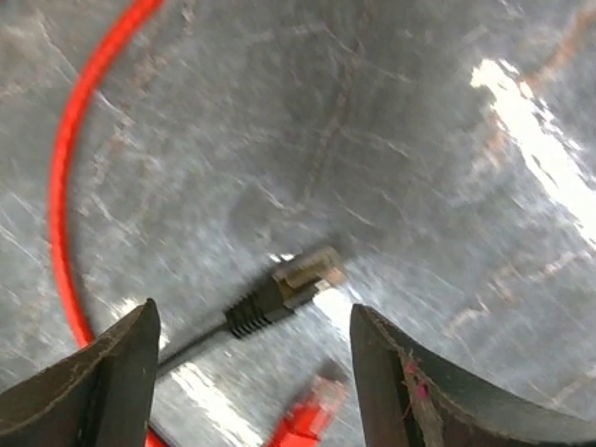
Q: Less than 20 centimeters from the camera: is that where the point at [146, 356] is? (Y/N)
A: Y
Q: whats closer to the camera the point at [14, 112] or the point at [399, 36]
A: point at [399, 36]
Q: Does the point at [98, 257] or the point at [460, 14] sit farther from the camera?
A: point at [98, 257]
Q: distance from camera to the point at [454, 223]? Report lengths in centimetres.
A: 16.5
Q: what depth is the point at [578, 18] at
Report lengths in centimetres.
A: 14.3
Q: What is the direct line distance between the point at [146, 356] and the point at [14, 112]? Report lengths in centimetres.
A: 11.0
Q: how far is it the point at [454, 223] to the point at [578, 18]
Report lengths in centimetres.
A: 6.2
